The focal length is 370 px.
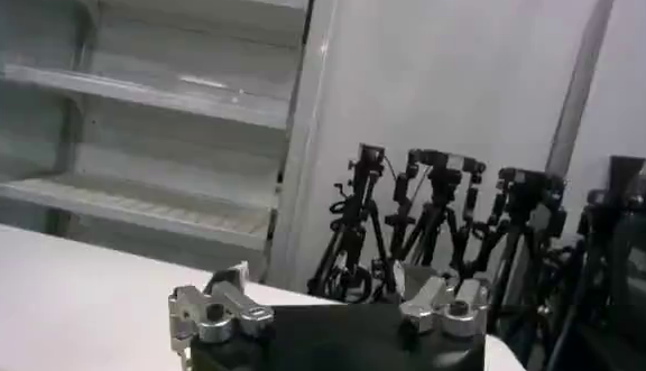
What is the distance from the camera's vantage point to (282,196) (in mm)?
994

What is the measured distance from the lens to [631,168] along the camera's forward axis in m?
1.498

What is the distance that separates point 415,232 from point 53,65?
1427mm

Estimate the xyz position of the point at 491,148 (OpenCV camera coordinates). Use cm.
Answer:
(72.7, -15.8, 161.4)

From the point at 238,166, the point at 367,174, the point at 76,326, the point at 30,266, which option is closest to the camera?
the point at 76,326

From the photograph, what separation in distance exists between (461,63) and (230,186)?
1.079m

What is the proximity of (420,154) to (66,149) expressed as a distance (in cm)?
136.6

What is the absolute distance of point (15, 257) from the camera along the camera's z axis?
55.4 centimetres

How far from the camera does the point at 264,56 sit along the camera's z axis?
1443mm

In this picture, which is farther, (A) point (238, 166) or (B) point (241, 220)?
(A) point (238, 166)

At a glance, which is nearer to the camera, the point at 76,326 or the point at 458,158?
the point at 76,326

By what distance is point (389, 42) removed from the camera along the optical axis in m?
1.558

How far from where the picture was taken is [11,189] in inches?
43.86

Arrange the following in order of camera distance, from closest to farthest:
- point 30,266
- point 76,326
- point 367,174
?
1. point 76,326
2. point 30,266
3. point 367,174

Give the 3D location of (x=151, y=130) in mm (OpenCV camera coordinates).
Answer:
(-683, -218, 1471)

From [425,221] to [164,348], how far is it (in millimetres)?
986

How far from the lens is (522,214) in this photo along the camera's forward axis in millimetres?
1223

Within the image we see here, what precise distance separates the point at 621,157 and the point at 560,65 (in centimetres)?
46.7

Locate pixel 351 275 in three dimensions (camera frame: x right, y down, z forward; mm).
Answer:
(87, 274, 1129)

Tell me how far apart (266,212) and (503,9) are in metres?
1.258

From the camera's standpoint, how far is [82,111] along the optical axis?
4.822 feet

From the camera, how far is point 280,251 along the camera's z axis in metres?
1.485

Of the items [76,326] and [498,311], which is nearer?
[76,326]
